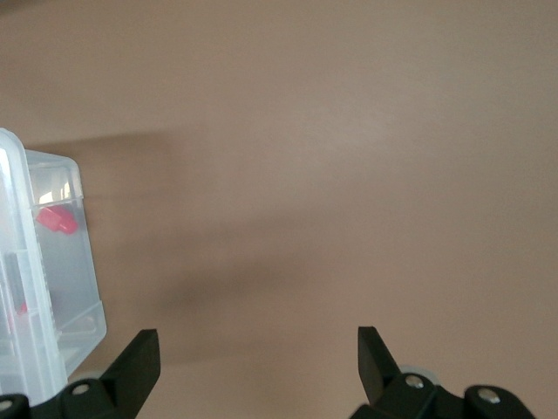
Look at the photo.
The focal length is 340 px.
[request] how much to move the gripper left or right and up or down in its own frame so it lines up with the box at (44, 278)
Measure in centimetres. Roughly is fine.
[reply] In the gripper's own frame, pointing the fingers straight at the box at (44, 278) calls for a shift of 27 cm left and 5 cm down.
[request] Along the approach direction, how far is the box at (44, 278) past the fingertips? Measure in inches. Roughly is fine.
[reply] Estimated 9 in.
